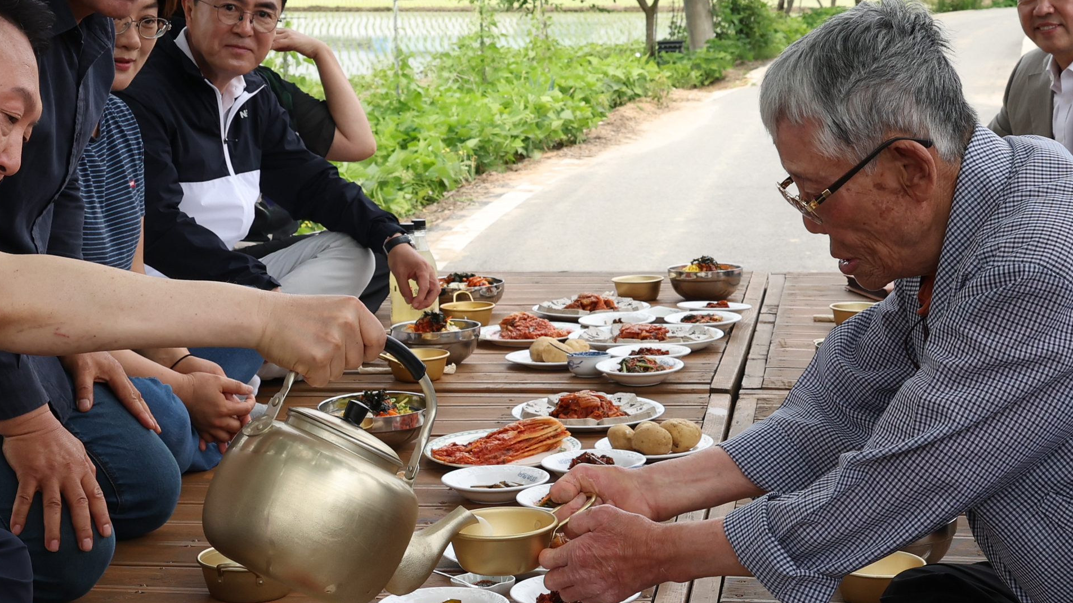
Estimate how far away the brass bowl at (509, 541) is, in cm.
301.0
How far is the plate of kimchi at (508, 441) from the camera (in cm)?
389.5
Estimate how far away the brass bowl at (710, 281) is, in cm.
584.0
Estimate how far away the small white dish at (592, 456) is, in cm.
374.0
